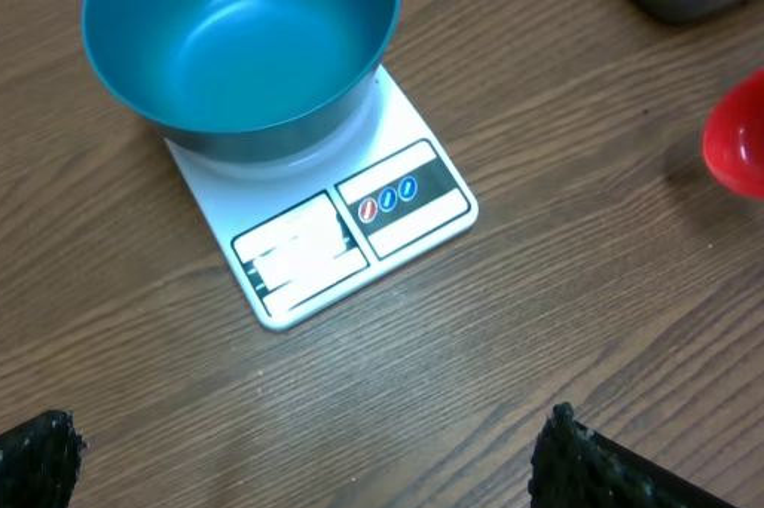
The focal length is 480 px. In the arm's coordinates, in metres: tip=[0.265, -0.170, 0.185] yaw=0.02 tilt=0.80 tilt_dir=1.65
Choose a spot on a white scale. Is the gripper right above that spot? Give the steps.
White scale: pixel (327, 214)
Spot straight below the gripper: (332, 438)
Offset right in the image ≈ -0.001 m
Offset up in the image ≈ 0.130 m
Image right, in the arm's axes = (cos(yaw), sin(yaw)) = (cos(0.02), sin(0.02)) = (1.000, 0.020)
Image up, in the arm's axes = (-sin(yaw), cos(yaw)) = (-0.020, 1.000)
Move = offset right · image right + offset up · image up = -0.001 · (1.000, 0.020) + 0.130 · (-0.020, 1.000) = (-0.004, 0.130) m
New position = tip + move = (0.265, -0.170) + (-0.004, 0.130) = (0.261, -0.040) m
Length of the move = √((-0.004)² + 0.130²) = 0.130 m
Lined up (within 0.02 m)? 0.130 ≥ 0.02, so no
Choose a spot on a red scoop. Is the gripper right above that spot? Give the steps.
Red scoop: pixel (746, 128)
Spot straight below the gripper: (332, 438)
Offset right in the image ≈ 0.227 m
Offset up in the image ≈ 0.158 m
Image right, in the arm's axes = (cos(yaw), sin(yaw)) = (cos(0.02), sin(0.02)) = (1.000, 0.020)
Image up, in the arm's axes = (-sin(yaw), cos(yaw)) = (-0.020, 1.000)
Move = offset right · image right + offset up · image up = 0.227 · (1.000, 0.020) + 0.158 · (-0.020, 1.000) = (0.224, 0.163) m
New position = tip + move = (0.265, -0.170) + (0.224, 0.163) = (0.489, -0.007) m
Length of the move = √(0.224² + 0.163²) = 0.277 m
Lined up (within 0.02 m)? 0.277 ≥ 0.02, so no
